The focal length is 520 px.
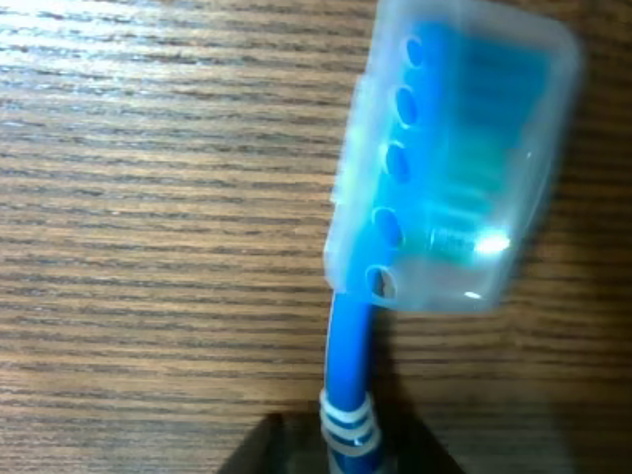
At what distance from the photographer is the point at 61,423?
0.323 feet

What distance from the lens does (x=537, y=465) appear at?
99mm

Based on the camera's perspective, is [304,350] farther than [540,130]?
Yes

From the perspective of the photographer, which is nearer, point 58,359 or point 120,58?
point 120,58

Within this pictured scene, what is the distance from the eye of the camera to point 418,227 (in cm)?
7.3

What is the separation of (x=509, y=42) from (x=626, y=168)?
0.03m

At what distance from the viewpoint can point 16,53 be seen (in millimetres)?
71

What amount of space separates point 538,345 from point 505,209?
0.03 m

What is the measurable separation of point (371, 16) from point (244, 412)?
70mm

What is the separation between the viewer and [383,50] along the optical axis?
2.64 inches

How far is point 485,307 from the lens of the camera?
0.08 metres

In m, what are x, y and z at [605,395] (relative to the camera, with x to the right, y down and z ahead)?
(0.054, 0.029, 0.091)

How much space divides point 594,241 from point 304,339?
0.05m

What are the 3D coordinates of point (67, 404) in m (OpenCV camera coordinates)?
(-0.045, 0.031, 0.096)

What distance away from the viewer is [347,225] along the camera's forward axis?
0.08 m

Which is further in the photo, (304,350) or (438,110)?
(304,350)

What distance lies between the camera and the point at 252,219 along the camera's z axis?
0.264 feet

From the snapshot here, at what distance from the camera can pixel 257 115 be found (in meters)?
0.07

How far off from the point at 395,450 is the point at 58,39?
0.09 m

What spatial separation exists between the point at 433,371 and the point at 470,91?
0.160 ft

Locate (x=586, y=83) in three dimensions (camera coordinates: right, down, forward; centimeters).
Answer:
(3.7, -2.1, 6.9)
